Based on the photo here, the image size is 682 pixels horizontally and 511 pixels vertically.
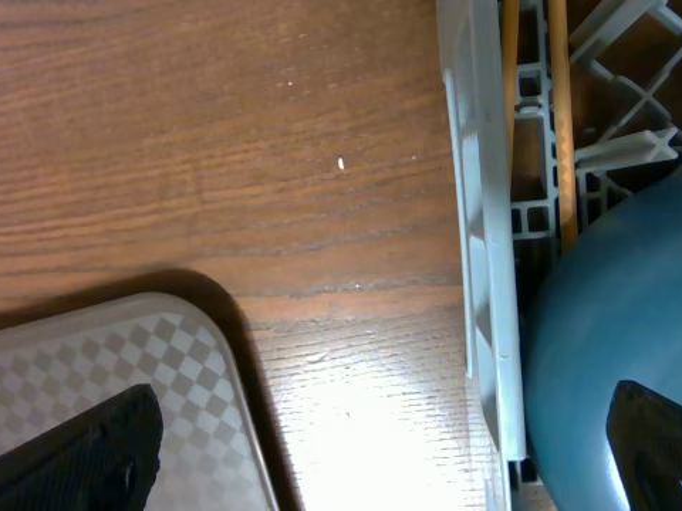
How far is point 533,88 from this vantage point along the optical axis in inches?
8.60

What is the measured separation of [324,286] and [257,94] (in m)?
0.115

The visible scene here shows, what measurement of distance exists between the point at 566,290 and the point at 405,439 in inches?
5.59

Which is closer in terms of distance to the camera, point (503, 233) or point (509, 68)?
point (503, 233)

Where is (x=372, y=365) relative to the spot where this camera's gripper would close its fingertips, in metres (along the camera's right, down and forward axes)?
(0.012, 0.030, 0.174)

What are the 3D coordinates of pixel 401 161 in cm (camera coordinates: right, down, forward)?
(3.4, -5.2, 25.1)

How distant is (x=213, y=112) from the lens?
0.270m

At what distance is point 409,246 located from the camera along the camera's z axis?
0.256 meters

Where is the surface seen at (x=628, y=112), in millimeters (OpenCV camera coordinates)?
(134, -67, 204)

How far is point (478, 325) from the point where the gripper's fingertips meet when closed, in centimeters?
10.3

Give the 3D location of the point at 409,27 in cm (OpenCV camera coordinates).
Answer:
(3.7, -12.2, 24.2)

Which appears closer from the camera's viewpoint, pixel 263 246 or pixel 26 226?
pixel 263 246

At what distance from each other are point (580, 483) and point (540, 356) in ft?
0.154

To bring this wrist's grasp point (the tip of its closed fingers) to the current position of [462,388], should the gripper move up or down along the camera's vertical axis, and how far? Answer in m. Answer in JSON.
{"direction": "down", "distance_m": 0.042}

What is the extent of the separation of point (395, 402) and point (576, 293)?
0.440ft

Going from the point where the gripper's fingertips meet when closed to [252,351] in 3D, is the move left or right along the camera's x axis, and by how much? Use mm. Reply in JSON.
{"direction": "left", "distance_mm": 60}

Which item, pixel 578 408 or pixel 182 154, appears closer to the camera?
pixel 578 408

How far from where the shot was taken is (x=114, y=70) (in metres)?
0.279

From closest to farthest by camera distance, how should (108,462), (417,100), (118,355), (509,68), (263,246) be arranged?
1. (108,462)
2. (509,68)
3. (417,100)
4. (263,246)
5. (118,355)

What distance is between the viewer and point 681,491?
0.077m

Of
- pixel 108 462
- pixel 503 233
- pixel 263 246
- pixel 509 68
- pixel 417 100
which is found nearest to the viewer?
pixel 108 462

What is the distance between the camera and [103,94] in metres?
0.282

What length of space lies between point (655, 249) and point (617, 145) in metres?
0.051

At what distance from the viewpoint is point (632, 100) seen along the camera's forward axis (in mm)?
205

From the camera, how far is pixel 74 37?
28.1 centimetres

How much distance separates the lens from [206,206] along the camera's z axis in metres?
0.277

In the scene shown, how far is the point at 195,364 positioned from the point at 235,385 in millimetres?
28
